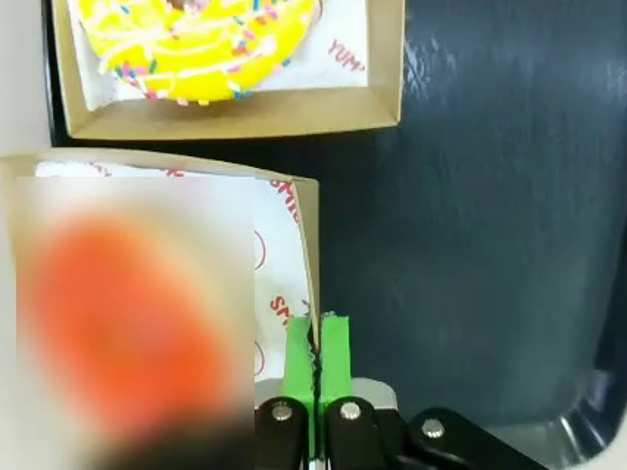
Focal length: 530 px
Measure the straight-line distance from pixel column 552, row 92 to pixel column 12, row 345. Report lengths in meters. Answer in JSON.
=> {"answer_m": 0.317}
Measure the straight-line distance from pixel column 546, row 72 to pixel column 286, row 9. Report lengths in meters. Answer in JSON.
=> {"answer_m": 0.121}
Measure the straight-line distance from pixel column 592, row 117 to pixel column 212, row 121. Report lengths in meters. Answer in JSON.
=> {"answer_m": 0.170}
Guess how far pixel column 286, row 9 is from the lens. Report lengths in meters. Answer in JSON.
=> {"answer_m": 0.173}
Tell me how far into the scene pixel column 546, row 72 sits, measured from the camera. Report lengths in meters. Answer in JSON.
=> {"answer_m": 0.214}
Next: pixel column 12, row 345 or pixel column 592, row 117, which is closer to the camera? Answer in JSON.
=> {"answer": "pixel column 592, row 117"}
